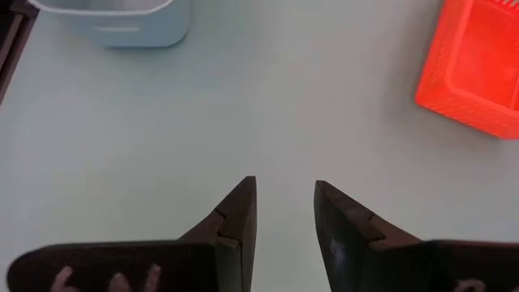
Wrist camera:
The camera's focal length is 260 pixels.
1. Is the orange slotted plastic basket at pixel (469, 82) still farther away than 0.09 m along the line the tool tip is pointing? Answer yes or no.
Yes.
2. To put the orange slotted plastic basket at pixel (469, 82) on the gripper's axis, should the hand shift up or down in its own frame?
Up.
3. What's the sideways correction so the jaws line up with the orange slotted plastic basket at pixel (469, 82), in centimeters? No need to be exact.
Right 18 cm.
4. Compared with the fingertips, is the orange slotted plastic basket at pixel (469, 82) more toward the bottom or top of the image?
Top.
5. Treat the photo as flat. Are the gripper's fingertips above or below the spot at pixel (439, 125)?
Below.
